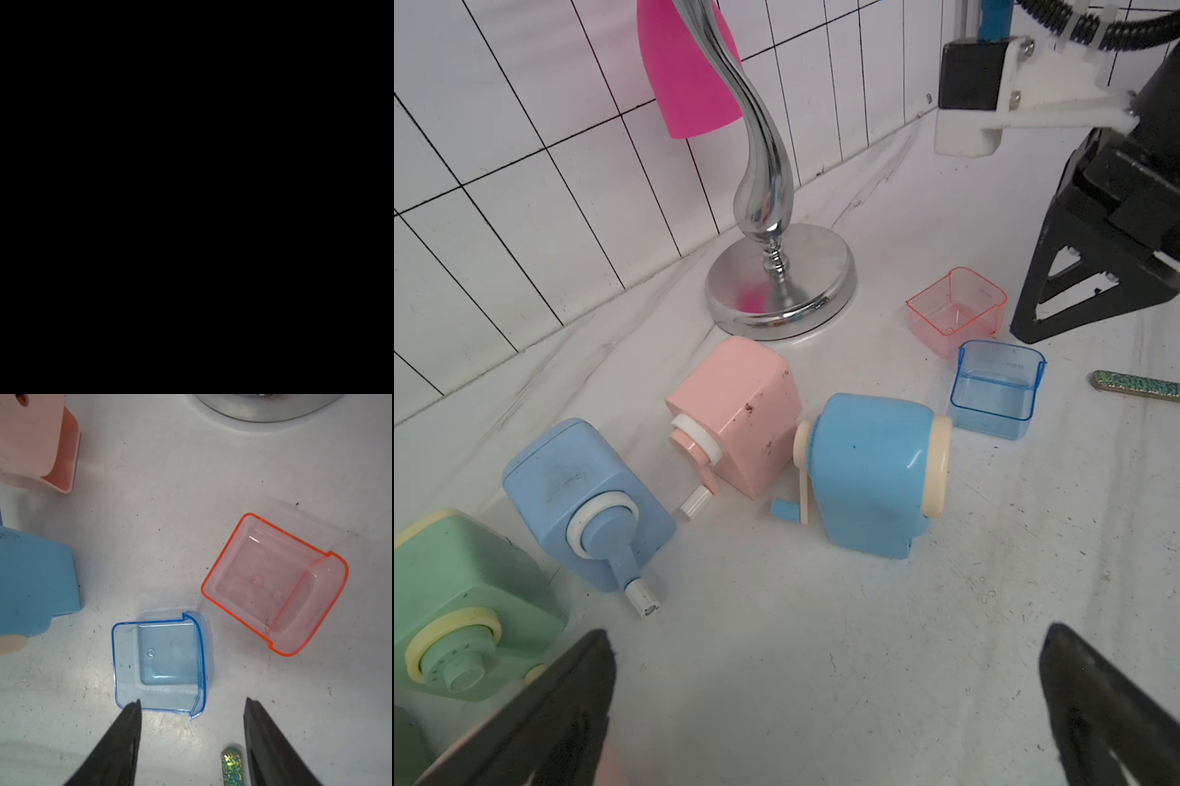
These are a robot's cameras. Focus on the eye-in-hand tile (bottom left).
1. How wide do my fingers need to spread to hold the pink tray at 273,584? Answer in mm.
~79 mm
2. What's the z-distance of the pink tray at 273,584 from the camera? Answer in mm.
~148 mm
